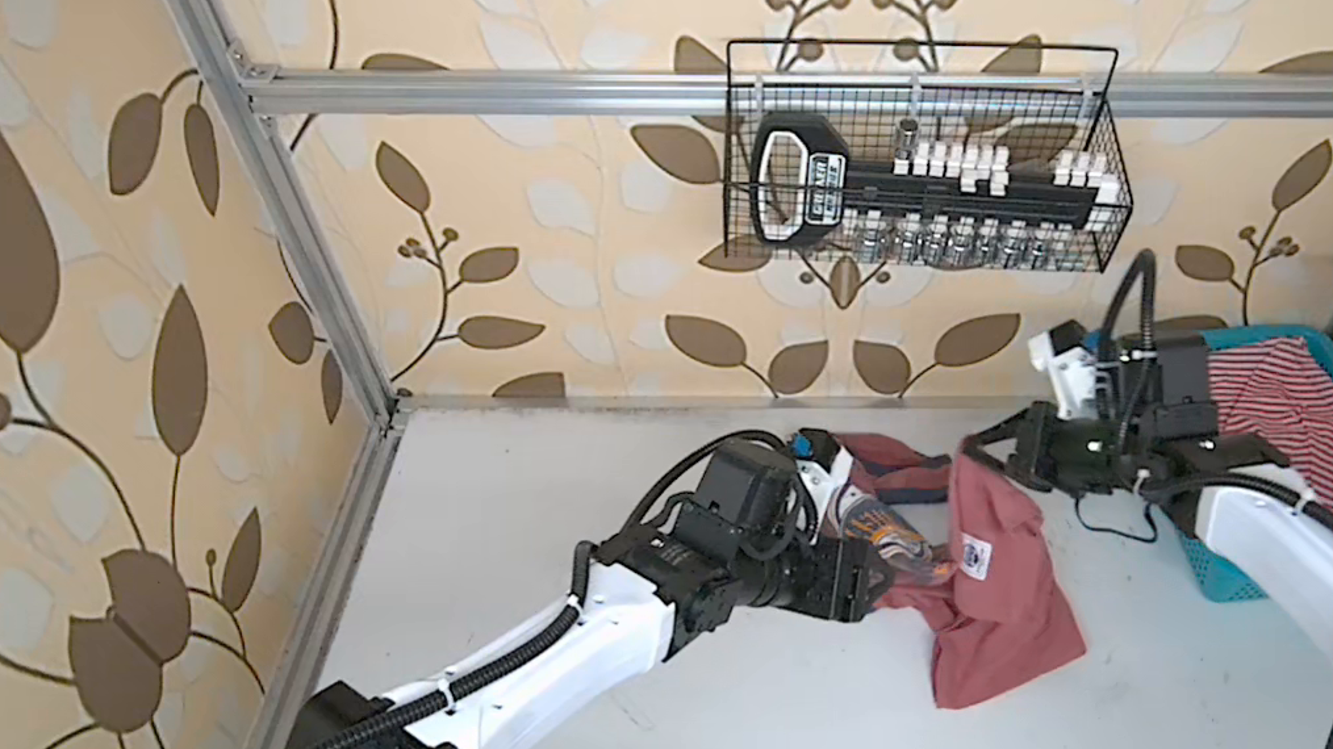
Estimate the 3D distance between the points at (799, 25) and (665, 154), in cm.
18.7
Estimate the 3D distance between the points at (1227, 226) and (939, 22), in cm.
40.8
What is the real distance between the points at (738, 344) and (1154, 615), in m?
0.57
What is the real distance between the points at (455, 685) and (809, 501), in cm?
32.8
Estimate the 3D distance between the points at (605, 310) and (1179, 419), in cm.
68.9
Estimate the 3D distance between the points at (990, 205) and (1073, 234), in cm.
8.8
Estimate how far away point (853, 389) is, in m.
1.25
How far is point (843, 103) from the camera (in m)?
0.93
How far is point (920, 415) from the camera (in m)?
1.21
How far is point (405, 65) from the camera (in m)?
0.93
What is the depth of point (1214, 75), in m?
0.93
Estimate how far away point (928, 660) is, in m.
0.99
